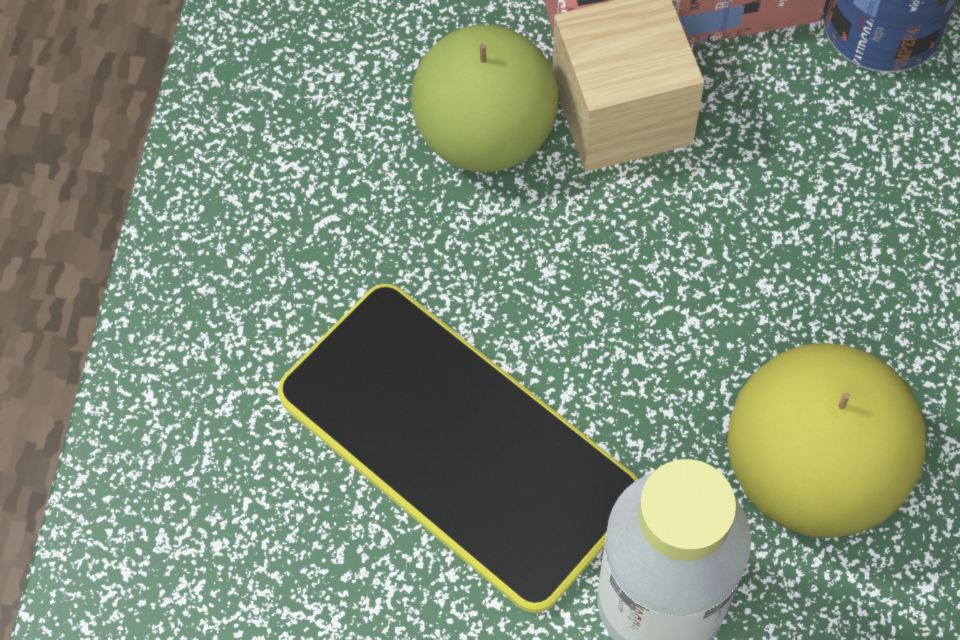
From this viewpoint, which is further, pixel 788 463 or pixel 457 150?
pixel 457 150

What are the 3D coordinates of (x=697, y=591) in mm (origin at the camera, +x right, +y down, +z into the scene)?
(71, 89, 542)

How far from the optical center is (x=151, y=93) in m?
1.62

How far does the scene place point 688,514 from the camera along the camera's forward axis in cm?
52.3

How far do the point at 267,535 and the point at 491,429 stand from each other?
96 millimetres

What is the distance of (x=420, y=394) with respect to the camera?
65.6cm

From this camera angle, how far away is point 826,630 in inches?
24.43

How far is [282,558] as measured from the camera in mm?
637

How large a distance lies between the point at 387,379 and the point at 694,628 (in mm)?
163

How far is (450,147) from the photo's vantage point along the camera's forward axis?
67.4 cm

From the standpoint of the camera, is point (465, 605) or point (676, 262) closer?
point (465, 605)

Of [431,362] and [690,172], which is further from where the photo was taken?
[690,172]

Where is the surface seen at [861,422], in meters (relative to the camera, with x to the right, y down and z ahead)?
(0.135, 0.036, 0.585)

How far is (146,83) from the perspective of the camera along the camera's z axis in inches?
63.86

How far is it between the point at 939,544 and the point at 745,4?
0.24 meters

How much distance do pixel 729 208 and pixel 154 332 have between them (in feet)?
0.81

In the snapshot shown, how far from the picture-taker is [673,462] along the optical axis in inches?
20.89

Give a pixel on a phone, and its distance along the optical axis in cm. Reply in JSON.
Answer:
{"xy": [458, 445], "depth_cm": 64.6}

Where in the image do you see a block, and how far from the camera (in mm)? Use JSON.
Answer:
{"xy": [626, 80], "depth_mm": 668}
